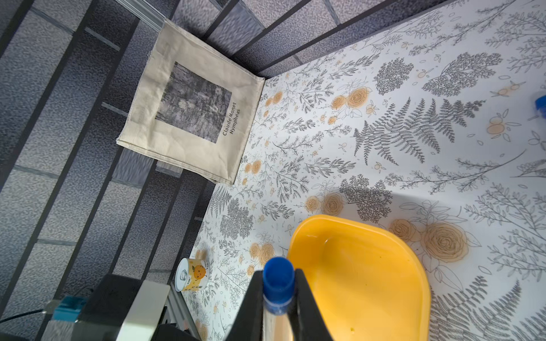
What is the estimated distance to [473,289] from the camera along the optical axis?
0.19 m

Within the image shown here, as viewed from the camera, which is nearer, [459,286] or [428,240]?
[459,286]

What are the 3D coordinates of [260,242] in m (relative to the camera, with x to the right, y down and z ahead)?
(-0.032, 0.144, 0.417)

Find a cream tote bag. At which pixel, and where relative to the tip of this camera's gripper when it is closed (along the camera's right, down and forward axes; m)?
(192,103), offset (-0.235, -0.232, 0.446)

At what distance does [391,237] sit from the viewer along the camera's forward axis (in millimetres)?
192

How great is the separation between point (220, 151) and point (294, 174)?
27.1cm

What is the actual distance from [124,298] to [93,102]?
59.6cm

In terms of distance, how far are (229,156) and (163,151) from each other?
178 mm

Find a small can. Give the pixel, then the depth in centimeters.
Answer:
(193, 272), 49.1 centimeters

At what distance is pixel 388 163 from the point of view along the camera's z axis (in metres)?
0.28

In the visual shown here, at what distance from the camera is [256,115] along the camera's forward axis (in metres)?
0.61

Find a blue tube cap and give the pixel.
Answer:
(540, 104)

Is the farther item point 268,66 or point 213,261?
point 268,66

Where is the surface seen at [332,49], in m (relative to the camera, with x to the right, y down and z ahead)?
(0.143, -0.287, 0.479)

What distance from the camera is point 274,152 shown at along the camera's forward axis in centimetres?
48.4

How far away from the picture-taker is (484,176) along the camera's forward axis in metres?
0.21

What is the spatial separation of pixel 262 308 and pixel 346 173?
0.28 metres

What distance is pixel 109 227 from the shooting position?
0.55 metres

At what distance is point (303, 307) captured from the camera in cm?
7.0

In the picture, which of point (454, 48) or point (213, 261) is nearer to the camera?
point (454, 48)
